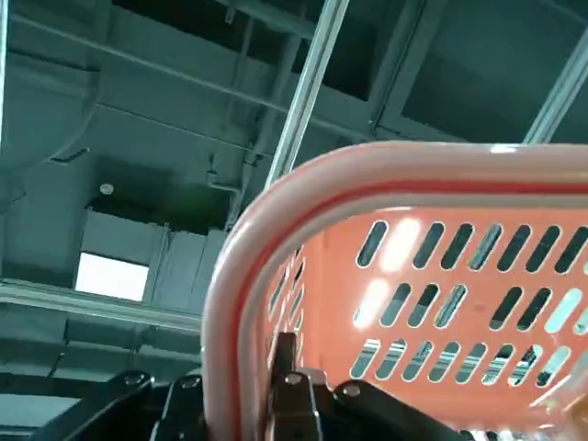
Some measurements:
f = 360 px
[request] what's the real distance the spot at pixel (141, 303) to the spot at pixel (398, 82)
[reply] Roughly 94.1 inches.
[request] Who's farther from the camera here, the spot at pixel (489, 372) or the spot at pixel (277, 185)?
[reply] The spot at pixel (489, 372), I'd say.
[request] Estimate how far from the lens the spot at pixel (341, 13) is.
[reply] Estimated at 28.0 inches.
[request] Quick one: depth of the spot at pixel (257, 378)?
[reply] 3.5 inches.
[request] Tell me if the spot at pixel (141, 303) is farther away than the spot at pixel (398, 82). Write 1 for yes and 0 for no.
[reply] 0
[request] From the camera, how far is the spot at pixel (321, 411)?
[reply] Depth: 3.8 inches.
